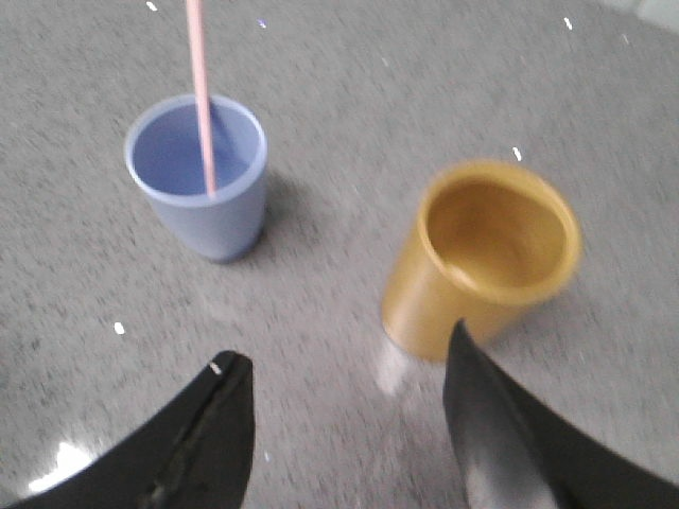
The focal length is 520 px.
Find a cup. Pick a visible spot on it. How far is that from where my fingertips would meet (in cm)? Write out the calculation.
Where the fingertips would meet: pixel (349, 385), depth ≈ 11.7 cm
Cup: pixel (220, 225), depth ≈ 31.7 cm
Forward = object depth − fingertip depth = 31.7 − 11.7 = 20.0 cm
Right of the fingertips ≈ -7.3 cm
Down from the fingertips ≈ -4.2 cm
Total distance = √(forward² + right² + down²) = √(20.0² + (-7.3)² + (-4.2)²) = 21.7 cm
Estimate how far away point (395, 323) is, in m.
0.341
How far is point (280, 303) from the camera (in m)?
0.375
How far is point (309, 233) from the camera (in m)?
0.403
